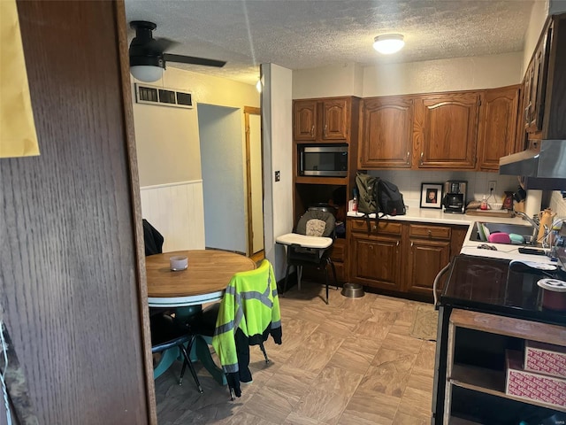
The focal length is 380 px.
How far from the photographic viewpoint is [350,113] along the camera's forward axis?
3.99m

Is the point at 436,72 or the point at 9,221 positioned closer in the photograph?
the point at 9,221

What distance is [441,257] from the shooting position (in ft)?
12.1

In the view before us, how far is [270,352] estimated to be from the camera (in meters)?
3.01

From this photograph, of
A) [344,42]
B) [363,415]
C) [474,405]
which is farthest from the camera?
[344,42]

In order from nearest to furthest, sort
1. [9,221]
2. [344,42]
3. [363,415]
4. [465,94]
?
[9,221] < [363,415] < [344,42] < [465,94]

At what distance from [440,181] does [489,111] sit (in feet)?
2.84

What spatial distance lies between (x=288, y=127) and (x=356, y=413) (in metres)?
2.90

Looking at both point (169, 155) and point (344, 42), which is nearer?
point (344, 42)

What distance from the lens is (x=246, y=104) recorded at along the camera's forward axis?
16.6 ft

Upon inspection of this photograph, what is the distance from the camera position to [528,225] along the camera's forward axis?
328 cm

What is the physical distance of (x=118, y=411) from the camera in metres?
0.93

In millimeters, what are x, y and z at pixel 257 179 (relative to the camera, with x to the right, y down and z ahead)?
(-353, -465, 5387)

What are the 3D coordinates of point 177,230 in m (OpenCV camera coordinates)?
(-1.11, 0.19, 4.05)

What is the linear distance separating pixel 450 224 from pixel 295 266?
5.17 ft

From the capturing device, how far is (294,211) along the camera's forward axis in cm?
443

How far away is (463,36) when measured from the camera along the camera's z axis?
2.96 meters

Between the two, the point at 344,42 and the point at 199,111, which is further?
the point at 199,111

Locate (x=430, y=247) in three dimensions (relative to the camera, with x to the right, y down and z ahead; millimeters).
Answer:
(1424, 338, 3717)

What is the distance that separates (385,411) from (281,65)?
10.5 feet

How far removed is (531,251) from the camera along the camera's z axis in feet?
8.15

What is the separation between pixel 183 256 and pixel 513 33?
2.99m

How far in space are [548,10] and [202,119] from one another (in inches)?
165
